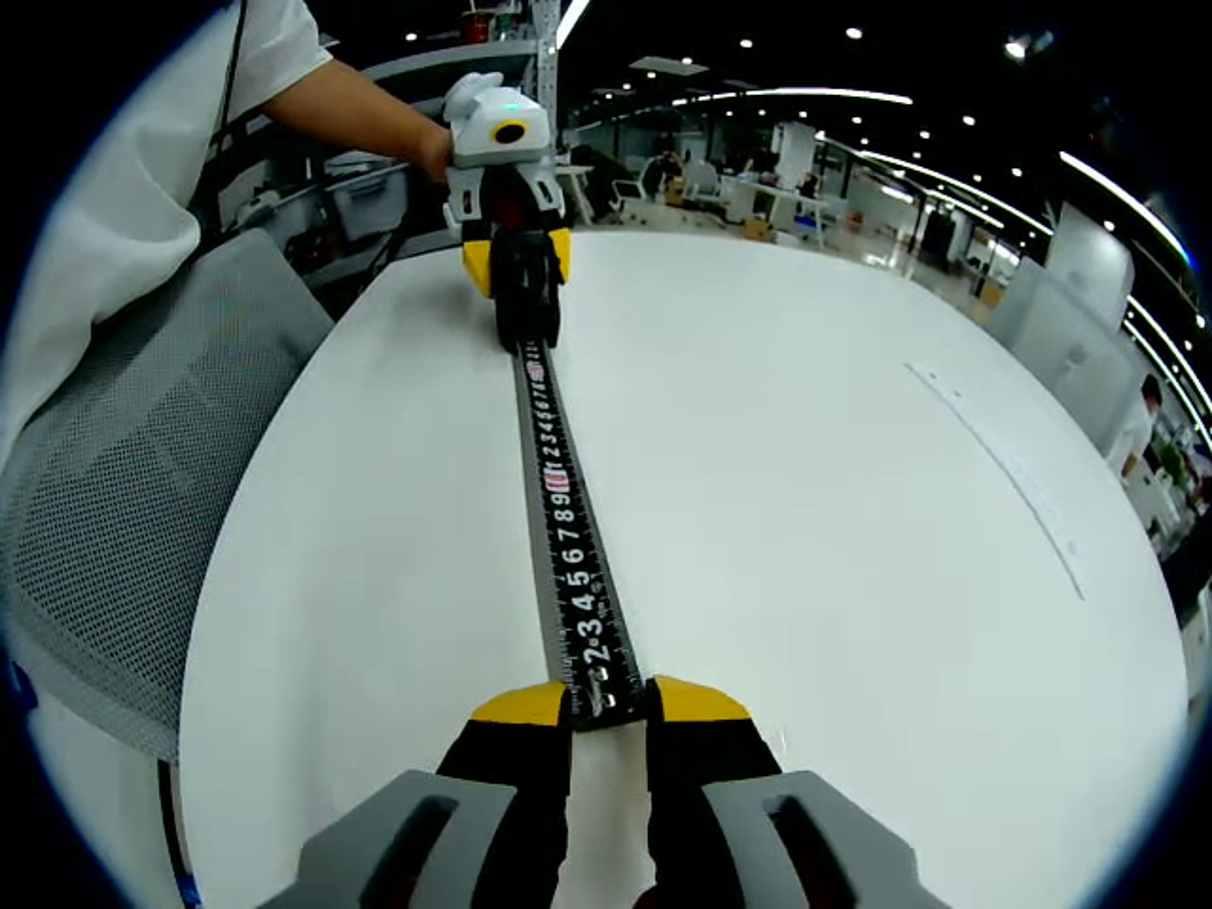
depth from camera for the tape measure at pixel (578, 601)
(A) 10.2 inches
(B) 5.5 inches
(B)
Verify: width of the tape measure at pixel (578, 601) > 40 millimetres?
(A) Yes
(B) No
(B)
